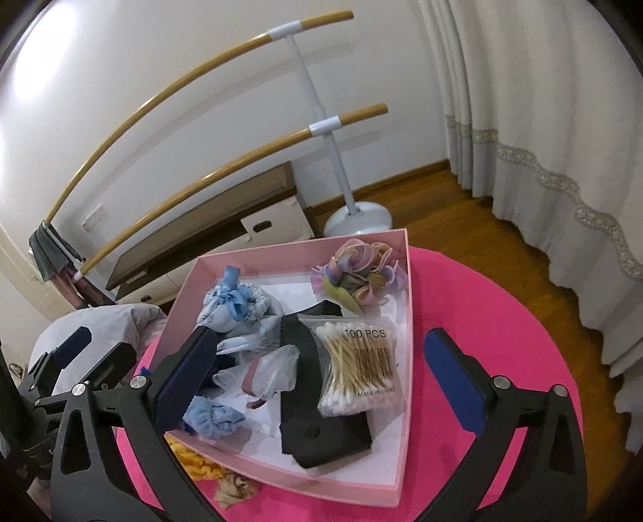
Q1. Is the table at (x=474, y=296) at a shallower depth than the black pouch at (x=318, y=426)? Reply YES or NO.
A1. NO

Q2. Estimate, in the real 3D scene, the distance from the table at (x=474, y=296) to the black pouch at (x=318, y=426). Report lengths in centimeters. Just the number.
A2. 18.6

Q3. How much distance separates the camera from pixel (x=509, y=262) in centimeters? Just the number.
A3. 90.6

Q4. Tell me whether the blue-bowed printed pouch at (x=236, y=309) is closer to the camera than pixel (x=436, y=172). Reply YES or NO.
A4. YES

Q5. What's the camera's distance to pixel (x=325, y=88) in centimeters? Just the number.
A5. 107.3

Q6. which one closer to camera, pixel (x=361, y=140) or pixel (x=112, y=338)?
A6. pixel (x=112, y=338)

